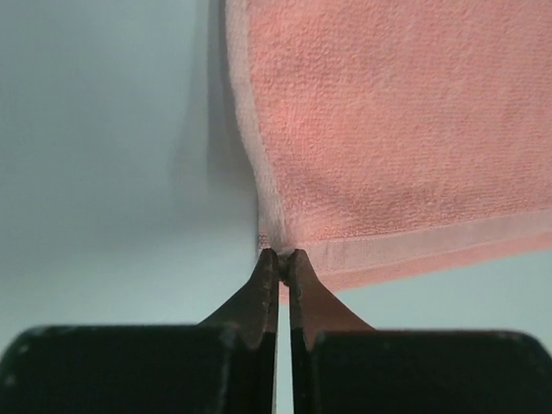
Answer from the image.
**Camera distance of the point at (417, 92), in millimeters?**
Around 168 mm.

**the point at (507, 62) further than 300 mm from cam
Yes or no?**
no

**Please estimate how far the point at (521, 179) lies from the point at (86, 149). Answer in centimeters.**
Straight line: 22.2 cm.

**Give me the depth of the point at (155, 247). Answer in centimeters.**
It's roughly 15.5 cm from the lens.

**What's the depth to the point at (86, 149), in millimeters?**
Depth: 133 mm.

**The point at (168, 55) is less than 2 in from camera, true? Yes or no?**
no

